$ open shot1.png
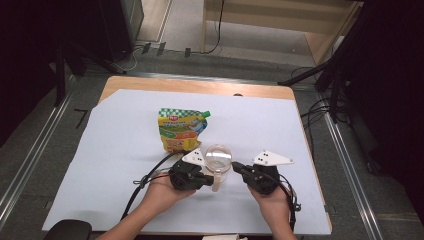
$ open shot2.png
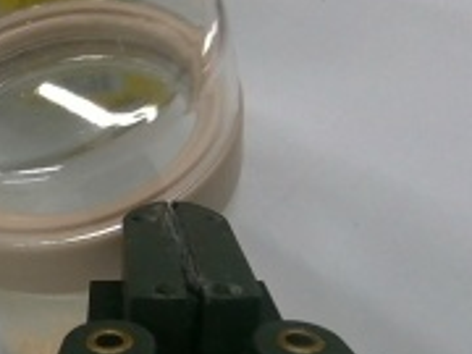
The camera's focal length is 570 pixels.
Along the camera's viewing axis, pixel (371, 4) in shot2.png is 306 millimetres out.
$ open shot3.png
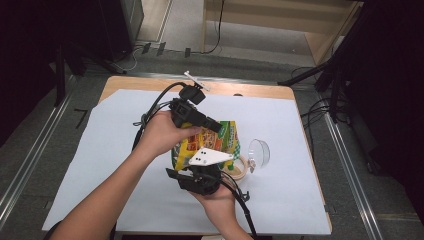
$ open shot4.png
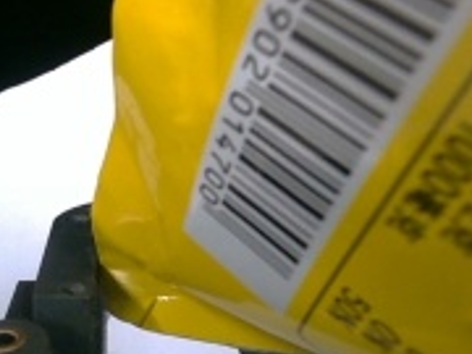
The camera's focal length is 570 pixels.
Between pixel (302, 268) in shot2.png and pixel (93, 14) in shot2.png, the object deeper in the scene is pixel (302, 268) in shot2.png.
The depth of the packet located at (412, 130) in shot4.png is 52 millimetres.
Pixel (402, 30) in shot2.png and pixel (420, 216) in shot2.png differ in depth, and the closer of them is pixel (420, 216) in shot2.png.
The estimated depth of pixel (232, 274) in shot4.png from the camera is 69 millimetres.
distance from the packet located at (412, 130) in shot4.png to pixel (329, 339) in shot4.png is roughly 25 millimetres
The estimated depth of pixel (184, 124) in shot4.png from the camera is 66 millimetres.
